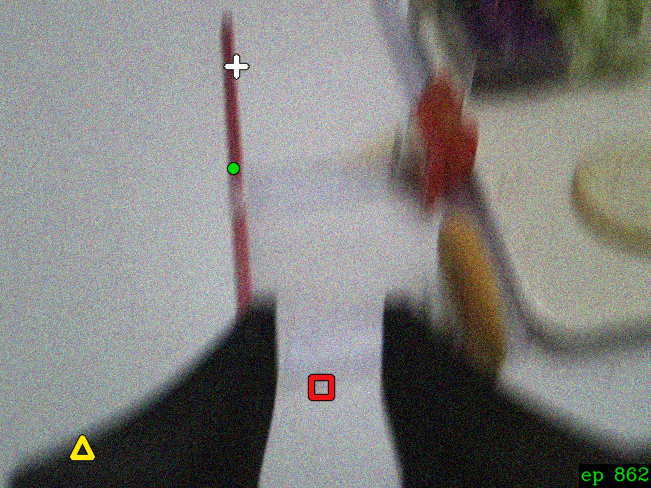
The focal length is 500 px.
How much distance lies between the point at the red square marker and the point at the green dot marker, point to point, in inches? 7.7
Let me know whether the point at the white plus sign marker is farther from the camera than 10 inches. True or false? True
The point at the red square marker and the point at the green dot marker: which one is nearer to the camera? point at the red square marker
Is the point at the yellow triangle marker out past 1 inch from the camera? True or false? True
